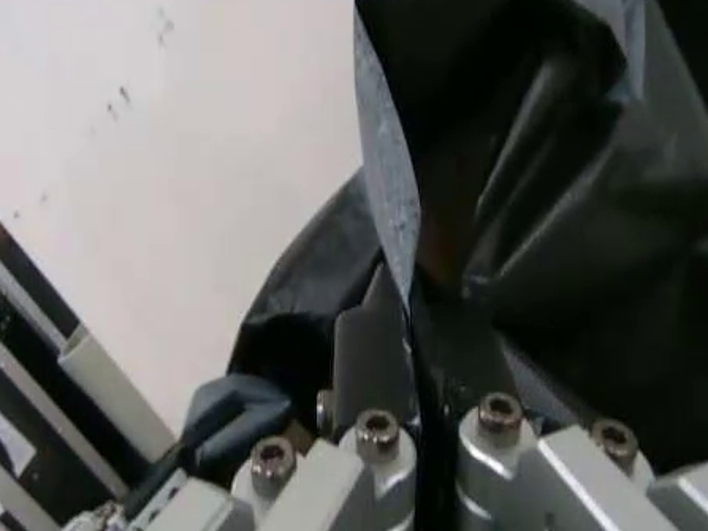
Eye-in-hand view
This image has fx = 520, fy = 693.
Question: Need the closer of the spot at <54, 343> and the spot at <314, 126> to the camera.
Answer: the spot at <314, 126>

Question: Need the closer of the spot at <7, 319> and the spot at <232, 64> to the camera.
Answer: the spot at <232, 64>

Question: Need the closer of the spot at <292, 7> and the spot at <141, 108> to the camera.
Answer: the spot at <292, 7>

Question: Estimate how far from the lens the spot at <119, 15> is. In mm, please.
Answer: 552mm

